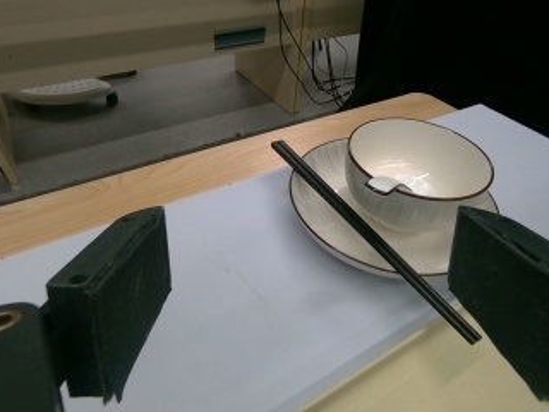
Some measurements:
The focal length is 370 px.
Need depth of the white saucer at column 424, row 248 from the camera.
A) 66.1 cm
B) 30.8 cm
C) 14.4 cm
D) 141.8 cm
B
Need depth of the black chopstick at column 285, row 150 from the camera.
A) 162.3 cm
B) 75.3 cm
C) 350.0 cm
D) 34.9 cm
D
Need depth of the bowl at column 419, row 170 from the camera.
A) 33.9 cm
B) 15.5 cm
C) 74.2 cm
A
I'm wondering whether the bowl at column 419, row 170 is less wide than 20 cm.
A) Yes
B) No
A
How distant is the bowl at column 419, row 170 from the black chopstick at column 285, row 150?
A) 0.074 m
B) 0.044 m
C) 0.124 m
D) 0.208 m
C
